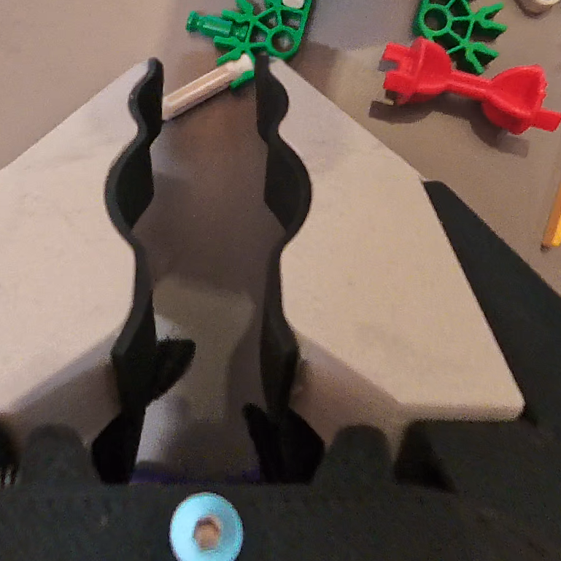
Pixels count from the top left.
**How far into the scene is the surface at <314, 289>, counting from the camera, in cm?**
Around 8.0 cm.

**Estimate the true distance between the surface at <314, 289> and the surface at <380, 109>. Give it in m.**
Around 0.098 m.

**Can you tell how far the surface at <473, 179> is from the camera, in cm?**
Around 16.5 cm.

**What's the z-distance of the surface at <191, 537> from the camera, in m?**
Around 0.058 m.

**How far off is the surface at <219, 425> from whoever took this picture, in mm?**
Around 165 mm.

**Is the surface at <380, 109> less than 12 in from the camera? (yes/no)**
Yes.

